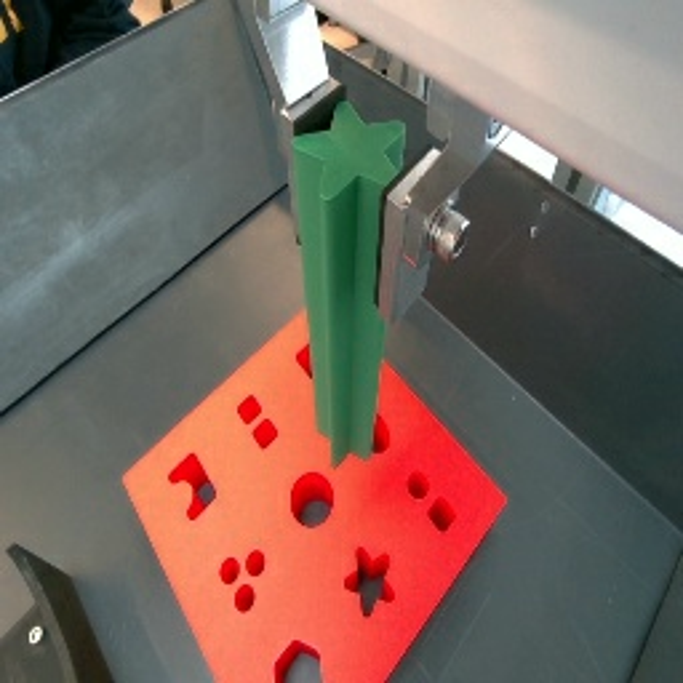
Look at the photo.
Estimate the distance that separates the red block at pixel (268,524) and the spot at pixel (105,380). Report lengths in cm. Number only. 25
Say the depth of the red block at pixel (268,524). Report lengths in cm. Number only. 33
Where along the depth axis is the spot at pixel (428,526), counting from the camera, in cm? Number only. 33
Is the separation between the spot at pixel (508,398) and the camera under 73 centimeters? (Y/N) Y.
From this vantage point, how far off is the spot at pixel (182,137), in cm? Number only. 52
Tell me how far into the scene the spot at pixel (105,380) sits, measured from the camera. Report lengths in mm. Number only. 457
